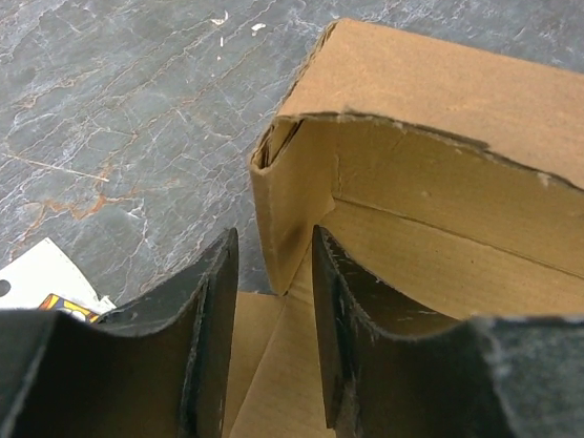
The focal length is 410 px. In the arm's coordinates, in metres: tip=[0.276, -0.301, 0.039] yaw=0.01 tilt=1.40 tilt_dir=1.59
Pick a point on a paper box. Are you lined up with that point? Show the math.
Paper box: at (506, 225)
Where the gripper would land if lowered straight down: (274, 240)
Gap right in the image ≈ 0.084 m
Gap up in the image ≈ 0.003 m
Image right, in the arm's axes = (cos(yaw), sin(yaw)) = (cos(0.01), sin(0.01)) = (1.000, 0.010)
Image up, in the arm's axes = (-sin(yaw), cos(yaw)) = (-0.010, 1.000)
Move = gap right · image right + gap up · image up = 0.084 · (1.000, 0.010) + 0.003 · (-0.010, 1.000) = (0.084, 0.004) m
Target = tip + move = (0.276, -0.301) + (0.084, 0.004) = (0.360, -0.297) m
Distance to move = √(0.084² + 0.004²) = 0.084 m
Lined up (within 0.02 m)? 0.084 ≥ 0.02, so no
